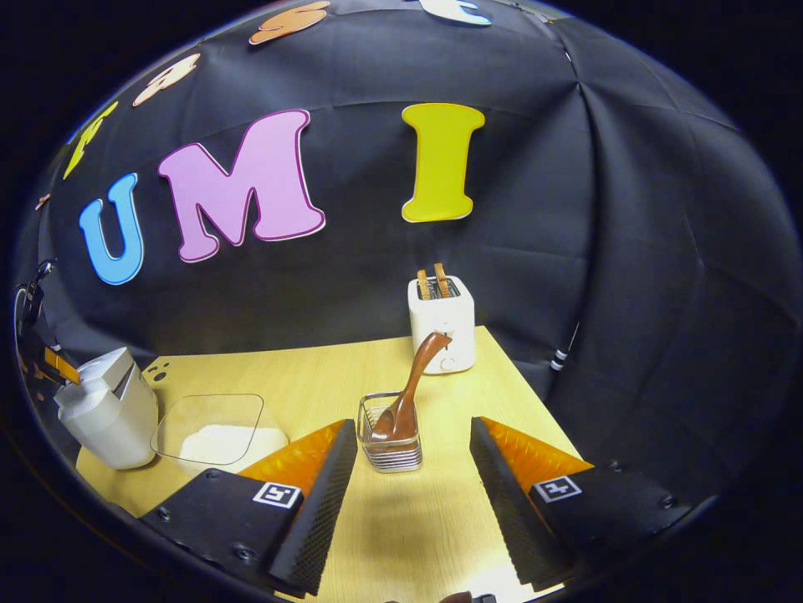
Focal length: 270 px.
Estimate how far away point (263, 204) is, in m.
0.444
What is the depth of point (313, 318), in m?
0.649
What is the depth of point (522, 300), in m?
0.642
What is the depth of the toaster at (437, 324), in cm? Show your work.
True size ≈ 11.8 cm
Endpoints: (411, 327), (473, 322)
Apparent size = √((473 − 411)² + (327 − 322)²) = 62 px
Distance = focal length × true size ÷ apparent size = 270 × 11.8 ÷ 62 = 51.4 cm
